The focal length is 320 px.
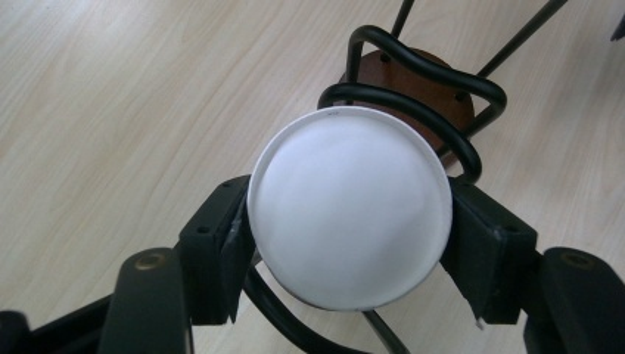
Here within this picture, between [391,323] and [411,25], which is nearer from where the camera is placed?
[391,323]

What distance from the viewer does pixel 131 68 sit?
10.16 inches

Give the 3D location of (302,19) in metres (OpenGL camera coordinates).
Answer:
(-0.008, 0.132, -0.268)

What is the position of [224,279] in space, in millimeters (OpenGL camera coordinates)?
(-20, -23, -71)

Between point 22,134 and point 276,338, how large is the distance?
9.75 inches

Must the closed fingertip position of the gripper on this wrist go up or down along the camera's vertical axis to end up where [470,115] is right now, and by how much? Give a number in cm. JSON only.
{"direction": "up", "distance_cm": 5.4}

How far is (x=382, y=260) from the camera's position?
80 mm

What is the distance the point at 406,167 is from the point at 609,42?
306mm

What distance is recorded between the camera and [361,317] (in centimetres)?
21.9

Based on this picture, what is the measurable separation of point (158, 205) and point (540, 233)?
0.919ft

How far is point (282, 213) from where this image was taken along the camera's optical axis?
83mm

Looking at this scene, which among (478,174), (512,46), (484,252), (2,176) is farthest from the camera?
(2,176)

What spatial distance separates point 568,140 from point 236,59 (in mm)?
269

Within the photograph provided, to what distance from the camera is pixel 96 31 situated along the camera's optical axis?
10.44 inches

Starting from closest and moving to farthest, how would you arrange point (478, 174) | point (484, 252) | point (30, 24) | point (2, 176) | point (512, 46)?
point (484, 252) → point (478, 174) → point (512, 46) → point (2, 176) → point (30, 24)

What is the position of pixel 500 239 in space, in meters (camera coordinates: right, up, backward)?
(0.040, -0.013, -0.068)

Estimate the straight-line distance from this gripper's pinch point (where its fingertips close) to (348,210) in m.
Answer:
0.032

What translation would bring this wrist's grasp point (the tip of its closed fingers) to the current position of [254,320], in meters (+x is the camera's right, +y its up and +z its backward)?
(-0.050, -0.091, -0.106)

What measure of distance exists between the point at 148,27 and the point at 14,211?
0.175 metres

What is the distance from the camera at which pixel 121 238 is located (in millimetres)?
230

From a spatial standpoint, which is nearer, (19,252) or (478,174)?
(478,174)

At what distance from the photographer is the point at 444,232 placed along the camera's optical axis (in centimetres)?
8.0

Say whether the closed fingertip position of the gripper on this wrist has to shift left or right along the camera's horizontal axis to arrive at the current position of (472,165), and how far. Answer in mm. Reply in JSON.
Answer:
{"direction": "right", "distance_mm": 48}

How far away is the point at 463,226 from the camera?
82 millimetres

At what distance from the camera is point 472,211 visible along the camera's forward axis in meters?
0.078

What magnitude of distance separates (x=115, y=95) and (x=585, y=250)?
1.227 feet

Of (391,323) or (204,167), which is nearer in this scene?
(391,323)
